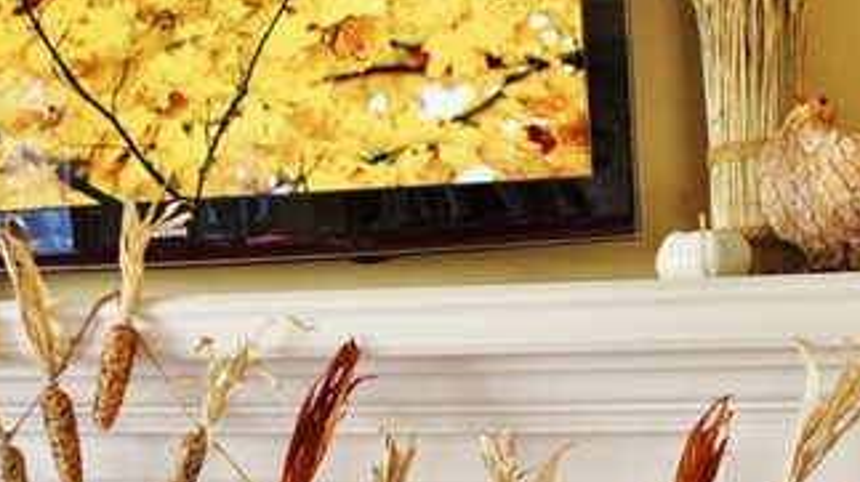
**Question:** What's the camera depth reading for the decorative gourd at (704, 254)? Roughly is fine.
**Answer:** 6 feet

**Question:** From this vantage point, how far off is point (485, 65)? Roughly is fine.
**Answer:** 7 feet

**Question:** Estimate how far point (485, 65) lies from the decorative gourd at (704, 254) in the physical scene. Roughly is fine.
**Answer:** 1 foot

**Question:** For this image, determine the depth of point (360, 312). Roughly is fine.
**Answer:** 6 feet

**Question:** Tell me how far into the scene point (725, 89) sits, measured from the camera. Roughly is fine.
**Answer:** 7 feet

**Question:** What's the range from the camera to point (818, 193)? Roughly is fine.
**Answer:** 6 feet

